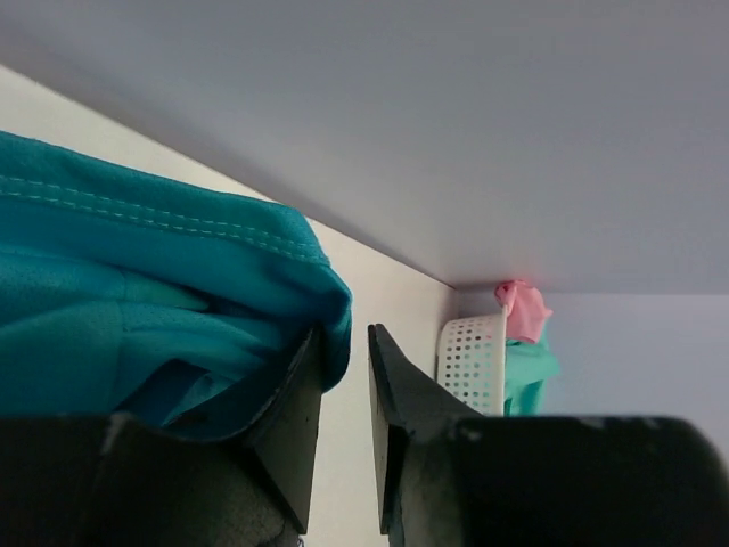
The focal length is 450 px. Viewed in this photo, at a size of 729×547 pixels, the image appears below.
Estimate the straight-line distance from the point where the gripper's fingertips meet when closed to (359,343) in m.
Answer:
0.188

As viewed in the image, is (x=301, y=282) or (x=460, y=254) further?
(x=460, y=254)

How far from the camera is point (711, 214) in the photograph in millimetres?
243

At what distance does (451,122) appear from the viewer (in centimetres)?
14.5

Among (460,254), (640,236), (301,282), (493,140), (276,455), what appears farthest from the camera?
(460,254)

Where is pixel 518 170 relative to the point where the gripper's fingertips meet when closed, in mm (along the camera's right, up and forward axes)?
(70, 62, 37)

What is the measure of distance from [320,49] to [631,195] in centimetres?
17.6

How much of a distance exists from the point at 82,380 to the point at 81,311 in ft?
0.059

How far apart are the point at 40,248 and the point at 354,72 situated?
0.092 m

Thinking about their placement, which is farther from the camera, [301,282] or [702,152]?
[702,152]

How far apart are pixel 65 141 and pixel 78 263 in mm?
37

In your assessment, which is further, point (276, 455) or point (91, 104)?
point (91, 104)

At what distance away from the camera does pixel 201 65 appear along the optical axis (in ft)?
0.387

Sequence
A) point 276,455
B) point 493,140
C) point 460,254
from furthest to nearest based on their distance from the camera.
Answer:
point 460,254 > point 493,140 > point 276,455

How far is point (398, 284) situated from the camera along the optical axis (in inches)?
16.89

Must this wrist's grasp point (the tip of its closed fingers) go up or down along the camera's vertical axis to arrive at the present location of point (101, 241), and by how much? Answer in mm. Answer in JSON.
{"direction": "up", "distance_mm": 27}

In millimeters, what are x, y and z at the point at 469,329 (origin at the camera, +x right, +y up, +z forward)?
(136, -65, 568)

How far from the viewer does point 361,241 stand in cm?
35.5

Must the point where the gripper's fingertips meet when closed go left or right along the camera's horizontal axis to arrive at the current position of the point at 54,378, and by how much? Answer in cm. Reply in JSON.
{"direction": "left", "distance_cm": 7.1}

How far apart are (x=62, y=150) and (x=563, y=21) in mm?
120

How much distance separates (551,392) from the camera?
2.454 feet

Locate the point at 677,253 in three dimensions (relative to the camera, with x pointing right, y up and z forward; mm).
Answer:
(246, 20, 346)

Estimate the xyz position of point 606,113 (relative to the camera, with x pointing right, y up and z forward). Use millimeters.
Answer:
(75, 51, 137)

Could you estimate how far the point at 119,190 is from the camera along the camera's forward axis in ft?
0.371

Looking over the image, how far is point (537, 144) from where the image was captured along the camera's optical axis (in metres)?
0.160

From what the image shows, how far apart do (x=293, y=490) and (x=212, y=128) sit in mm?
123

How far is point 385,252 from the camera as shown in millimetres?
403
